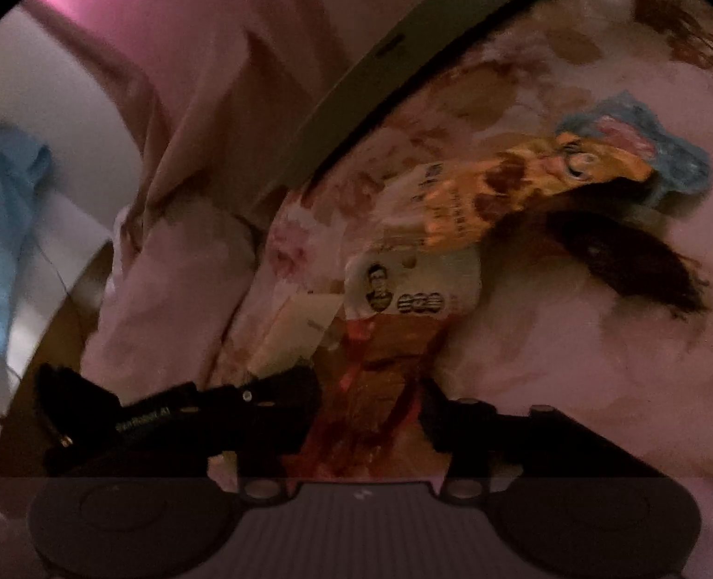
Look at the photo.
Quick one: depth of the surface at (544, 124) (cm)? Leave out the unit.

17.4

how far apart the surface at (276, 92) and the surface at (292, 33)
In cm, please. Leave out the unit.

10.3

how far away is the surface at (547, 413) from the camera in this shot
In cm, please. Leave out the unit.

8.0

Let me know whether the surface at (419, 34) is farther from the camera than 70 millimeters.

Yes.

